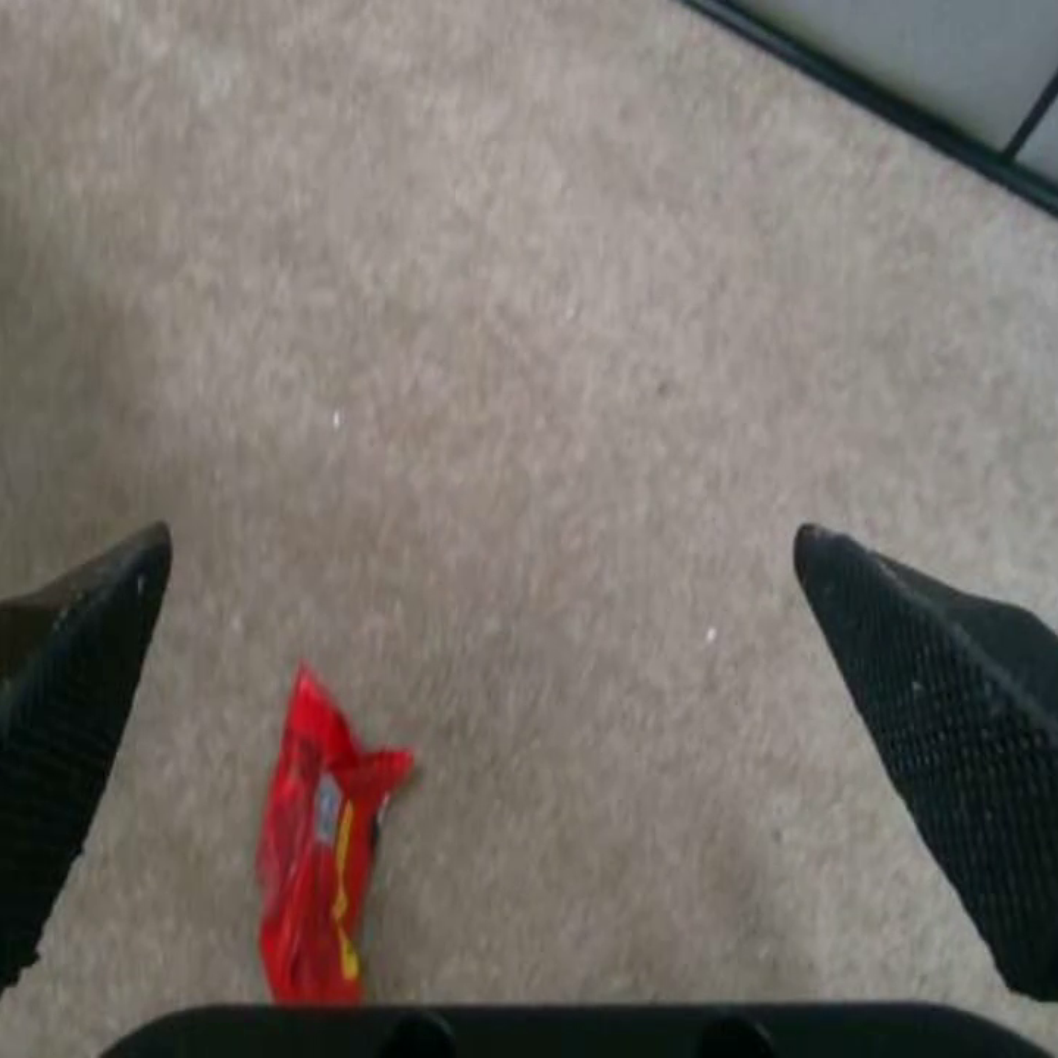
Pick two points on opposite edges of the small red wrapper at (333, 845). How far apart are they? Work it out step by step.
True size ~ 3.2 cm
Edges: (262, 829), (374, 854)
Apparent size = sqrt((374 - 262)**2 + (854 - 829)**2) = 115 px
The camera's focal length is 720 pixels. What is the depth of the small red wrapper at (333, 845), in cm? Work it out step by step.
Distance from the camera = focal length * true size / apparent size = 720 * 3.2 / 115 = 20.0 cm
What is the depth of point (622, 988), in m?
0.201
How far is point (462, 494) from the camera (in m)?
0.267
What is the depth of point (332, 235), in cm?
31.8
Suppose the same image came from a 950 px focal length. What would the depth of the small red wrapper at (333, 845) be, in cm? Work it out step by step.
Distance from the camera = focal length * true size / apparent size = 950 * 3.2 / 115 = 26.4 cm
